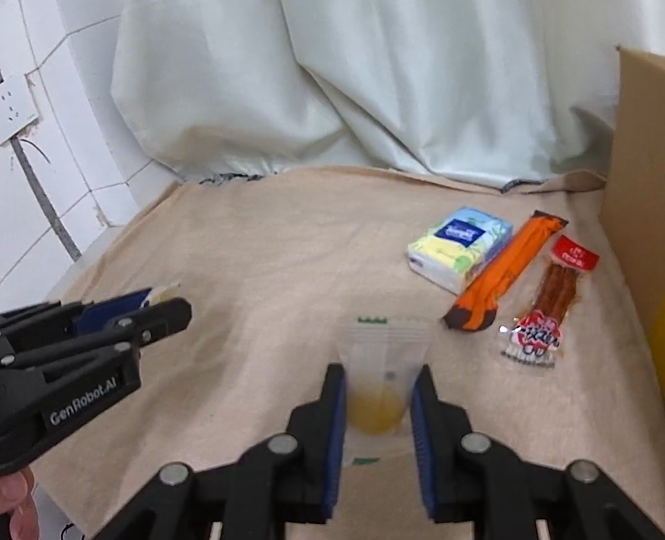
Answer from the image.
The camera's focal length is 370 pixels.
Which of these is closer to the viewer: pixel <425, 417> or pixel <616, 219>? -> The closer one is pixel <425, 417>.
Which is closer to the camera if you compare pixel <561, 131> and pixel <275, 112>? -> Pixel <561, 131> is closer.
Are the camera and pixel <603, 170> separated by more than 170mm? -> yes
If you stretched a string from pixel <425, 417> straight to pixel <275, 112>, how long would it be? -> I get 392mm.
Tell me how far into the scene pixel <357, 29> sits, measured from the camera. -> Close to 302mm.
